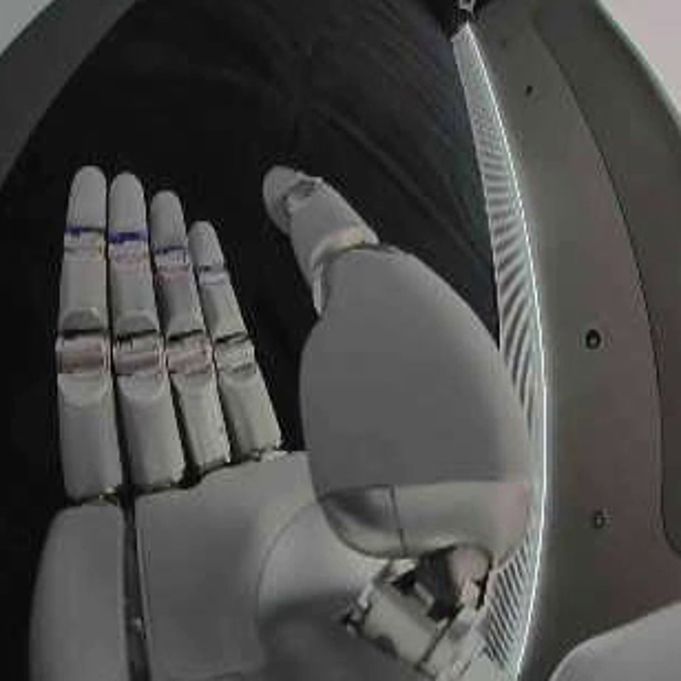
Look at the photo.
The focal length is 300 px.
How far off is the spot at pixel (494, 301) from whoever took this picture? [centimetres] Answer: about 158.5 cm
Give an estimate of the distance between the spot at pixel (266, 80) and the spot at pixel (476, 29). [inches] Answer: about 103.0 in
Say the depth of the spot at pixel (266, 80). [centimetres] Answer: about 67.6 cm
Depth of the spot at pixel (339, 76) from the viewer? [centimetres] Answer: about 90.7 cm
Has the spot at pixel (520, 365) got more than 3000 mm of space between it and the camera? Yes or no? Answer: no
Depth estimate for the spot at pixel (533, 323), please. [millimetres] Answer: about 1537 mm
